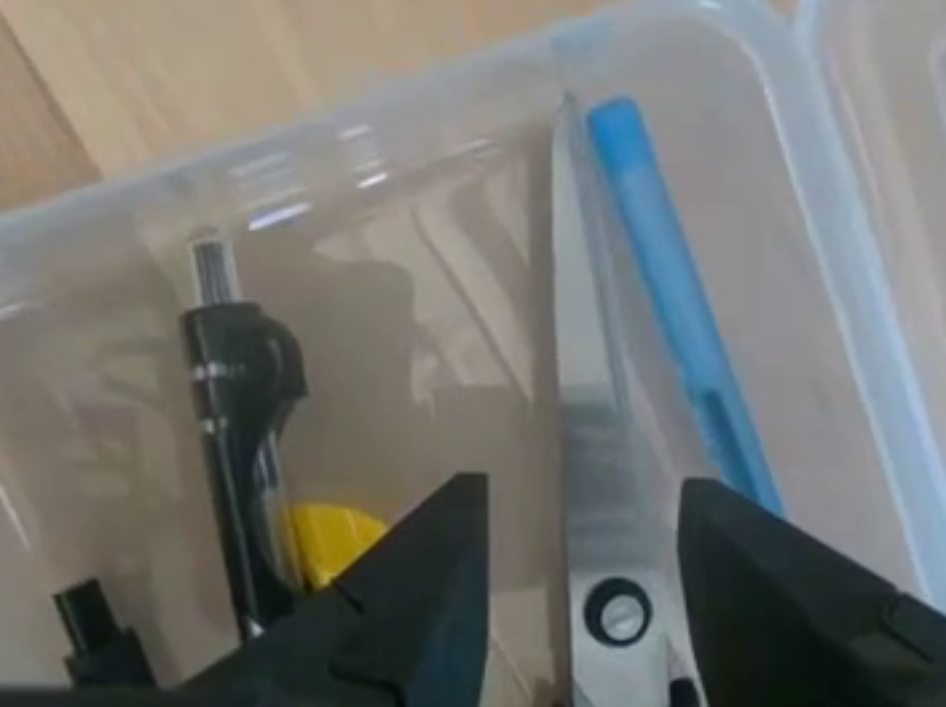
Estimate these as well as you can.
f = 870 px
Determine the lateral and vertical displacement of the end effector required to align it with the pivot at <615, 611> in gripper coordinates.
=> To center the pivot at <615, 611> on the tool axis, the gripper moves 0.8cm to the right and 2.7cm down.
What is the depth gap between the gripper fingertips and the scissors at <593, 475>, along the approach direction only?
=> In the pointing direction, the distance still to close between the jaws and the scissors at <593, 475> is 3.1cm.
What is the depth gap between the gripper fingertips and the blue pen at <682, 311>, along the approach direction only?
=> In the pointing direction, the distance still to close between the jaws and the blue pen at <682, 311> is 4.3cm.
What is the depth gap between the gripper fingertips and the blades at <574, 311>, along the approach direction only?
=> In the pointing direction, the distance still to close between the jaws and the blades at <574, 311> is 3.9cm.
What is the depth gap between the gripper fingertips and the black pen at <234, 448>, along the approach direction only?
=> In the pointing direction, the distance still to close between the jaws and the black pen at <234, 448> is 1.7cm.
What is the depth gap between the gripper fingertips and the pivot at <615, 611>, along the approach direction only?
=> In the pointing direction, the distance still to close between the jaws and the pivot at <615, 611> is 2.4cm.
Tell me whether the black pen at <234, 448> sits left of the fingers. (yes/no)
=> yes
